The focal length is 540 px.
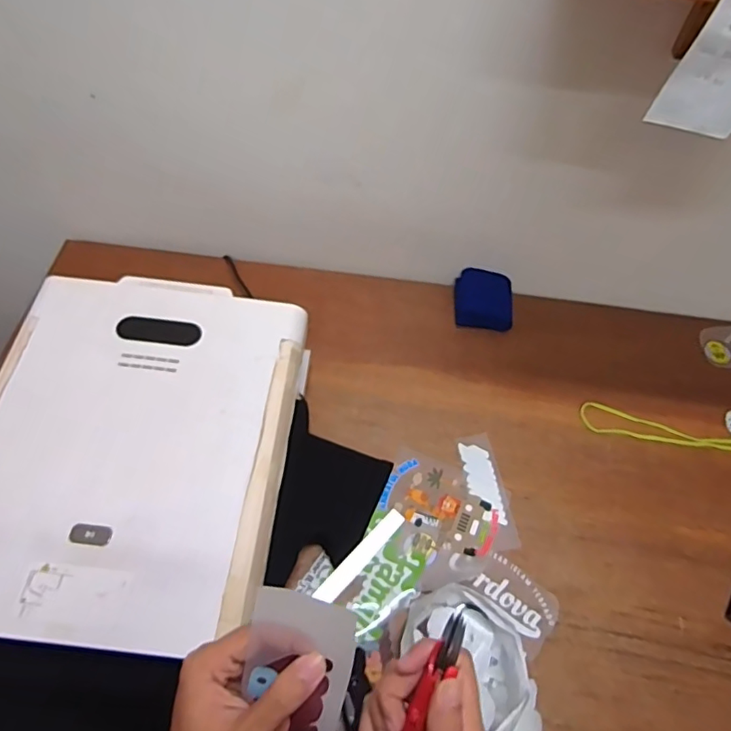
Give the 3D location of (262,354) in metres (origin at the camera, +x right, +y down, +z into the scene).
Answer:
(-0.148, -0.013, 0.779)

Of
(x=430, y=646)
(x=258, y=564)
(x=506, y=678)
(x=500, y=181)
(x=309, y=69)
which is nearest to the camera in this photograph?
(x=430, y=646)

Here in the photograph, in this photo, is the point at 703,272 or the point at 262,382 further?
the point at 703,272

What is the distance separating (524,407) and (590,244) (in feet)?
1.16

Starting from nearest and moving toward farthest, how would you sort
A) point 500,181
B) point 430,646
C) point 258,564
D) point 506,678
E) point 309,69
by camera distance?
point 430,646 → point 258,564 → point 506,678 → point 309,69 → point 500,181

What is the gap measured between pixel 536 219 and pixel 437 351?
0.31 metres

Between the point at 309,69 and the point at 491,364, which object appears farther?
the point at 491,364

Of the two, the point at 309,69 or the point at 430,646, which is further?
the point at 309,69

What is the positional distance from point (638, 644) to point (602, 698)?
3.90 inches

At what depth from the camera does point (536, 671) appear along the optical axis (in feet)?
2.41

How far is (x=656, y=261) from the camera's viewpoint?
110.0 cm

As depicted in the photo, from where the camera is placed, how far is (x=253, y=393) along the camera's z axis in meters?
0.74

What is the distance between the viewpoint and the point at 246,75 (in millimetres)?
917

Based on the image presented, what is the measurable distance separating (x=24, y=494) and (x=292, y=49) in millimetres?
734

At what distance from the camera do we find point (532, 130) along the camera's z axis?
3.129 feet

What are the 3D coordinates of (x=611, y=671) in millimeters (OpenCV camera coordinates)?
(353, 440, 753)

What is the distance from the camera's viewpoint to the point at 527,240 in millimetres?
1072

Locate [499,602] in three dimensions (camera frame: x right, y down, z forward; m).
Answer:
(0.198, 0.353, 0.782)

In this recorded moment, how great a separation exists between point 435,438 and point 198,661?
25.90 inches

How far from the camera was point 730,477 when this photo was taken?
0.93 metres

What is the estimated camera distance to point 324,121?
3.029 ft

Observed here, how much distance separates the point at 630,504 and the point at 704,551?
0.405 feet

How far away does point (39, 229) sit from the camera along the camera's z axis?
65.81 inches
